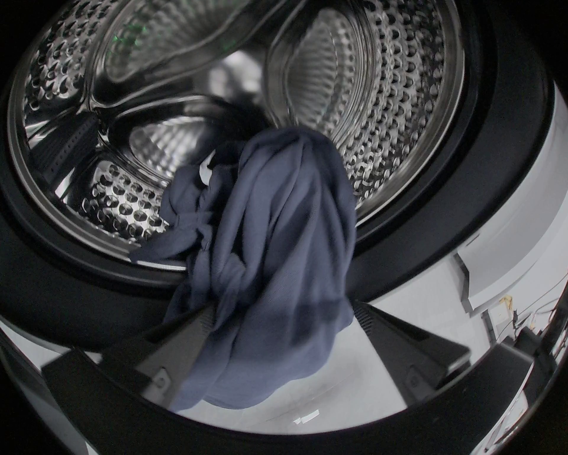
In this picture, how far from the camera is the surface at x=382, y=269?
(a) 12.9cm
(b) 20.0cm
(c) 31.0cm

(a) 12.9cm

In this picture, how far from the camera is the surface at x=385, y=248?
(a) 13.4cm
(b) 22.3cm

(a) 13.4cm

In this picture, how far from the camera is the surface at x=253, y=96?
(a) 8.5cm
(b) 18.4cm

(b) 18.4cm

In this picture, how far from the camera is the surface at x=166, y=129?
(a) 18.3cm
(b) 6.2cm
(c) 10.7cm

(a) 18.3cm

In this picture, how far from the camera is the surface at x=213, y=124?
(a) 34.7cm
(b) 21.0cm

(b) 21.0cm

